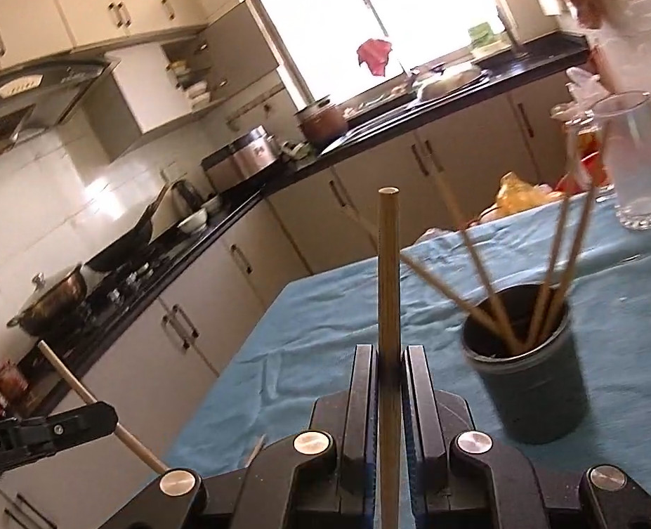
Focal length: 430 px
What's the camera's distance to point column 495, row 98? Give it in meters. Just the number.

1.324

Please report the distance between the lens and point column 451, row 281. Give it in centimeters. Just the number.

54.7

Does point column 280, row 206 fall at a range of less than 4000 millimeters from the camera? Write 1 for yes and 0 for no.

1

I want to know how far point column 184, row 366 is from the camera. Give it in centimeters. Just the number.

129.3

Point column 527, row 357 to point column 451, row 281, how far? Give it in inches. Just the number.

12.3

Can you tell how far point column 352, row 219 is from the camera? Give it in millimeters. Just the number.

1774

